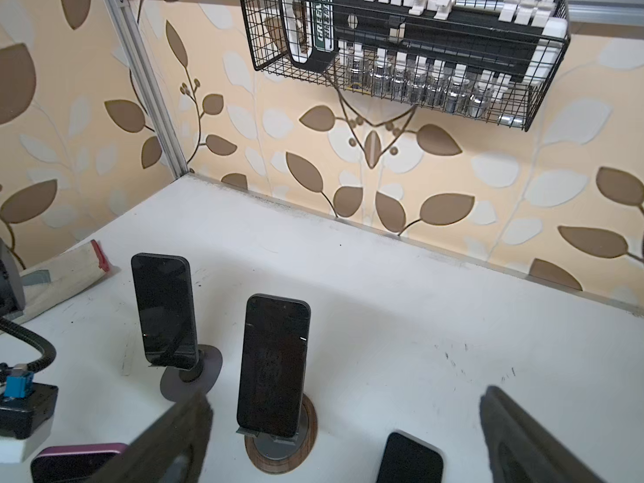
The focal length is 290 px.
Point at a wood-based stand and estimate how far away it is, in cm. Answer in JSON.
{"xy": [277, 455], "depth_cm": 35.7}
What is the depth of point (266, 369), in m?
0.323
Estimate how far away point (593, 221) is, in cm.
50.2
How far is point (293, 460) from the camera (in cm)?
35.6
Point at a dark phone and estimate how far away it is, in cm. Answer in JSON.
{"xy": [160, 272], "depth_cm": 35.4}
